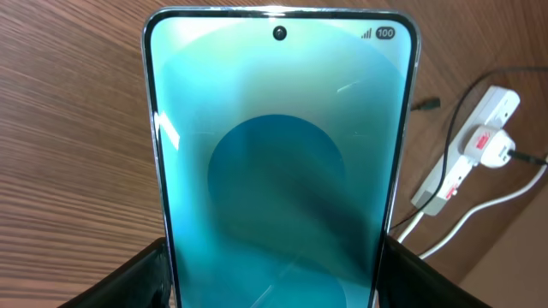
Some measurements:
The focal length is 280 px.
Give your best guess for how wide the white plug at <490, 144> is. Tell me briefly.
52 mm or so.

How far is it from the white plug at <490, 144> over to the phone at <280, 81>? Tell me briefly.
Best guess: 392 mm.

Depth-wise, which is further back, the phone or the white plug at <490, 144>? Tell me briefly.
Farther: the white plug

